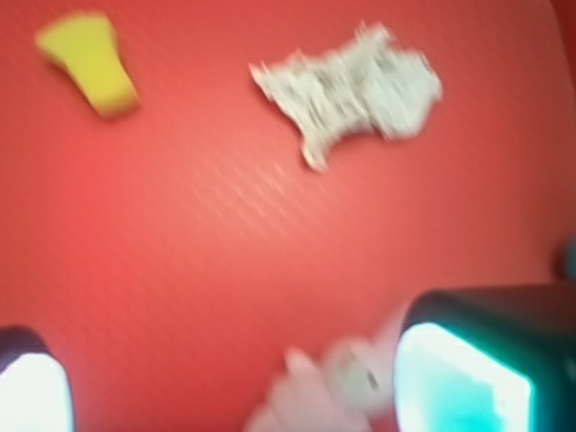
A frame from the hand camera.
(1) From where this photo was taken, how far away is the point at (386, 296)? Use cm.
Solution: around 25.4 cm
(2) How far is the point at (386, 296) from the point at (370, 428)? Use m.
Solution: around 0.067 m
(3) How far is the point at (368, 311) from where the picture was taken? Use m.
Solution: around 0.252 m
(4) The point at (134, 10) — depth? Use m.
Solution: around 0.261 m
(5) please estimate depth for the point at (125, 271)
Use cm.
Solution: around 24.1 cm
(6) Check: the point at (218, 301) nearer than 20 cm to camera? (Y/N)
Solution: N
